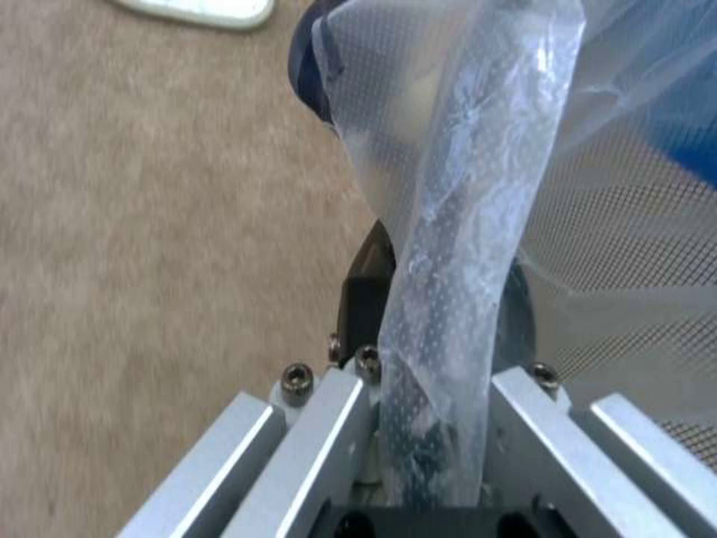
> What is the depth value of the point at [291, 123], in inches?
About 20.0 inches from the camera.
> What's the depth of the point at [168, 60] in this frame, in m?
The point at [168, 60] sits about 0.522 meters away.
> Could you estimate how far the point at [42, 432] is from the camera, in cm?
That's 36.5 centimeters.
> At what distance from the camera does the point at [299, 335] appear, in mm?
Approximately 422 millimeters.
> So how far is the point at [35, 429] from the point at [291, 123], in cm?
Roughly 38.9 centimeters.
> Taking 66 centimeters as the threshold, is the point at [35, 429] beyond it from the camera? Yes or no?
no
